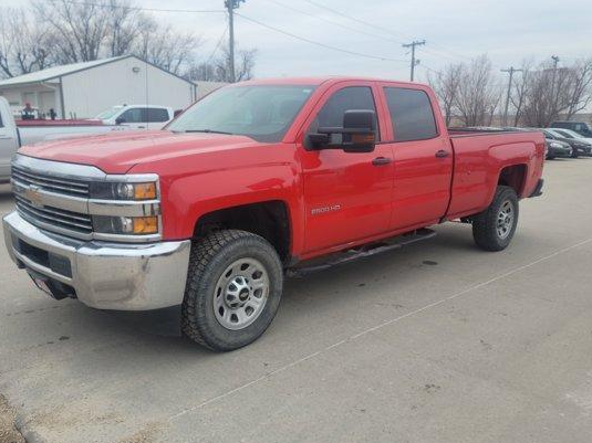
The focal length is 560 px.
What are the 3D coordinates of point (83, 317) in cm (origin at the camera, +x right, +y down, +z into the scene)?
(-170, 77, 439)

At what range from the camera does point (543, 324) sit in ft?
15.0

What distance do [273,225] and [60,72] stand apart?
33.2 m

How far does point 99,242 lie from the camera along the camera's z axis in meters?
3.34

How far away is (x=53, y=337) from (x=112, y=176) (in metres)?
1.54

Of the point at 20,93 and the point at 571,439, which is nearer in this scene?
the point at 571,439

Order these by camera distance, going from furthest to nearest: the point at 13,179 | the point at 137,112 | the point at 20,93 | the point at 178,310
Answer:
the point at 20,93, the point at 137,112, the point at 13,179, the point at 178,310

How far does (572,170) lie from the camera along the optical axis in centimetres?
2087

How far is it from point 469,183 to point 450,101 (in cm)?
3960

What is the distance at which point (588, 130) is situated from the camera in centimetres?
3626

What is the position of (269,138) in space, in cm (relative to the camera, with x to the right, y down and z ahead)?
(-20, -61, 409)

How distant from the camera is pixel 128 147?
3.61m

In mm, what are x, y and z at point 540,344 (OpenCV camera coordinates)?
(1801, 906, 4164)

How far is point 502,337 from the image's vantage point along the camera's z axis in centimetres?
426

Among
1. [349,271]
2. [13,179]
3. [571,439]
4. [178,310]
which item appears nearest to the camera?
[571,439]

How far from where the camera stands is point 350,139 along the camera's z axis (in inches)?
161

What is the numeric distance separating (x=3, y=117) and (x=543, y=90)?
162 ft

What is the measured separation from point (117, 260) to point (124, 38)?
223ft

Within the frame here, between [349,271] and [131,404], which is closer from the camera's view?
[131,404]

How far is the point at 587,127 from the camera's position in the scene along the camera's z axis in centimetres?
3648

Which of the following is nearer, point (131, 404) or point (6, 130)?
point (131, 404)

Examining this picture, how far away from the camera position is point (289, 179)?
3990mm

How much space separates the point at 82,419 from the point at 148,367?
0.67 meters
